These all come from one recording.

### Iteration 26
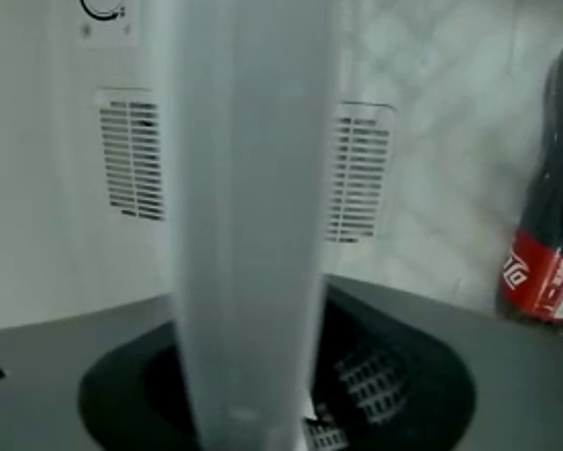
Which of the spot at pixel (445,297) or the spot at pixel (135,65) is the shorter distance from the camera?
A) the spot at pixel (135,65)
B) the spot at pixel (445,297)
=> A) the spot at pixel (135,65)

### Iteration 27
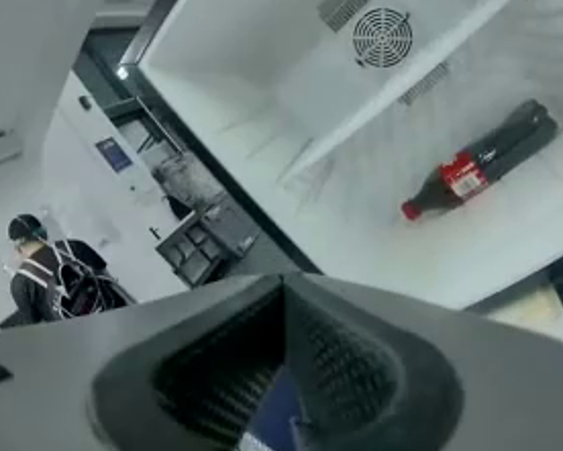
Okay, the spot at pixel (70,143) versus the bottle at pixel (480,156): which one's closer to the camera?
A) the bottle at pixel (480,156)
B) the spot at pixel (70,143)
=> A) the bottle at pixel (480,156)
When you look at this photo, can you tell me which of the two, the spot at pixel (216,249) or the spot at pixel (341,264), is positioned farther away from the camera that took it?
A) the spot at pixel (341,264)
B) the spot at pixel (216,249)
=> B) the spot at pixel (216,249)
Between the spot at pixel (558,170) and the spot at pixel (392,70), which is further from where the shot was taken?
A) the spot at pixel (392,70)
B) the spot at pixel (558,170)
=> A) the spot at pixel (392,70)
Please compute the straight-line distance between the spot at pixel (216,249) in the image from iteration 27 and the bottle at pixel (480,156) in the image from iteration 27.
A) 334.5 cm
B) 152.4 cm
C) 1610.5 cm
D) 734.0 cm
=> A) 334.5 cm
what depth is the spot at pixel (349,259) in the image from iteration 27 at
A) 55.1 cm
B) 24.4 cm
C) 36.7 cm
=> C) 36.7 cm
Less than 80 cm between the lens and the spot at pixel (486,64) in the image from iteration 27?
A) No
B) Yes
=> B) Yes
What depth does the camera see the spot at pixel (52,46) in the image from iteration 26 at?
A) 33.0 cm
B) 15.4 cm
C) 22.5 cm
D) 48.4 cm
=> B) 15.4 cm
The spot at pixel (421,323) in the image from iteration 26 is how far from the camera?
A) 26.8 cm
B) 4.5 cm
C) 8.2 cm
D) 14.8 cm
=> C) 8.2 cm
